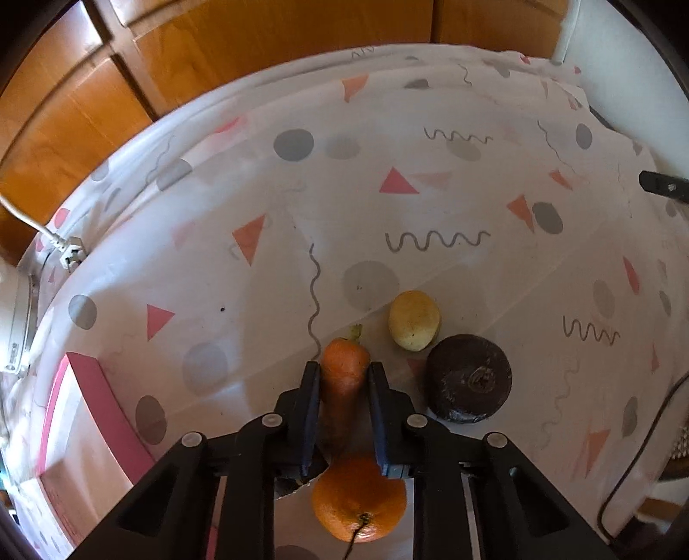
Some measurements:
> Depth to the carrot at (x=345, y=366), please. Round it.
11 cm
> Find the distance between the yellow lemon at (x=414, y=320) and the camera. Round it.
12 cm
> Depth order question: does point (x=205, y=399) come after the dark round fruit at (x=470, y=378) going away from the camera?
Yes
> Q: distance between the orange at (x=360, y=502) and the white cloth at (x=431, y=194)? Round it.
18 cm
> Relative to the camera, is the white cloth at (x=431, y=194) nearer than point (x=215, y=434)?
No
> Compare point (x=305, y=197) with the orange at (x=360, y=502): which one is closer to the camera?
The orange at (x=360, y=502)
